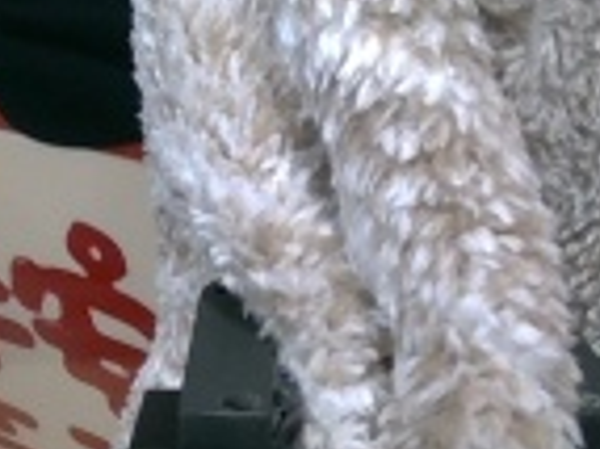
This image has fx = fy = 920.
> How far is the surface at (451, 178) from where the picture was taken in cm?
7.8
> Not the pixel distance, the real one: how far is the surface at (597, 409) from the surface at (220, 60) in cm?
4.9
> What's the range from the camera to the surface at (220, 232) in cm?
8.9
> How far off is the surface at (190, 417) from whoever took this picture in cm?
7.6
